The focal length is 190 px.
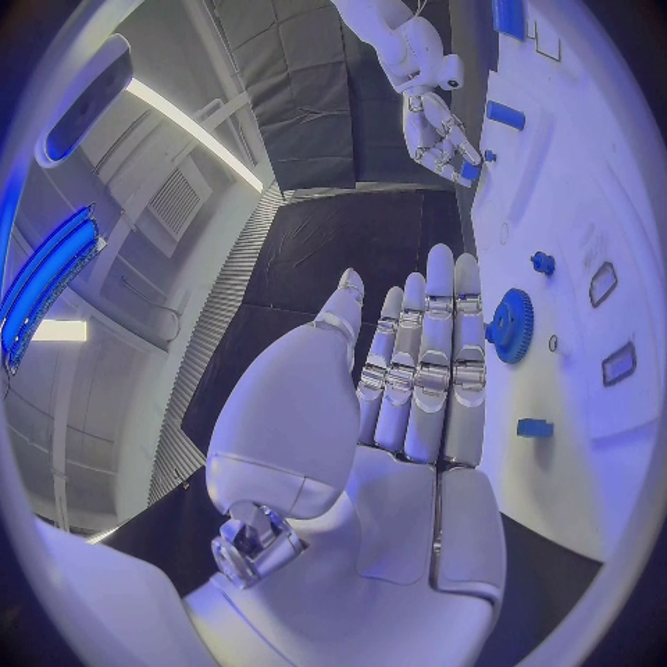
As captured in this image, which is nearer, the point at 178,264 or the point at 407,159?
the point at 407,159

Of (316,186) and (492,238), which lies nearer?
(492,238)

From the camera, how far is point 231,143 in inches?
65.41

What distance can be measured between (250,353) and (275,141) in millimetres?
1103

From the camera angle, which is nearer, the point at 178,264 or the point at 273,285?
the point at 273,285

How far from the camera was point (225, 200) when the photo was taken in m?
1.784

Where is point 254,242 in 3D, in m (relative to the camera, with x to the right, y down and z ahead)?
(-0.614, -0.566, 1.276)

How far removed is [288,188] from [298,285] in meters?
0.745

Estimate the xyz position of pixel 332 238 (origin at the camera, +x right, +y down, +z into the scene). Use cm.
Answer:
(-2.1, -44.7, 101.7)

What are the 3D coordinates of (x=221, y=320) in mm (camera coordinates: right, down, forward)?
(-750, -84, 1095)

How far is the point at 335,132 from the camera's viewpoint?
858mm

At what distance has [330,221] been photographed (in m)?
1.077

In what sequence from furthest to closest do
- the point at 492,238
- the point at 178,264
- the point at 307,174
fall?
the point at 178,264
the point at 307,174
the point at 492,238

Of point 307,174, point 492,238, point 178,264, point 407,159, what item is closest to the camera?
point 492,238

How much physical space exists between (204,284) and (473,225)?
171.6 cm

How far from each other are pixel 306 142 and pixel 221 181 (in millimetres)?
1538

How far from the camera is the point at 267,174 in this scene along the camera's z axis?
1722 millimetres

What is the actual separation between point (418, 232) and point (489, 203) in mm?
751

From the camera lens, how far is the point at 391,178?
1031 mm

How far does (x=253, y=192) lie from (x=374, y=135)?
1382 mm

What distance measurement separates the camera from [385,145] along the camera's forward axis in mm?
877

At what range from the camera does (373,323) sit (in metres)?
0.782

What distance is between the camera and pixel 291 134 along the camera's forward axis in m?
0.906
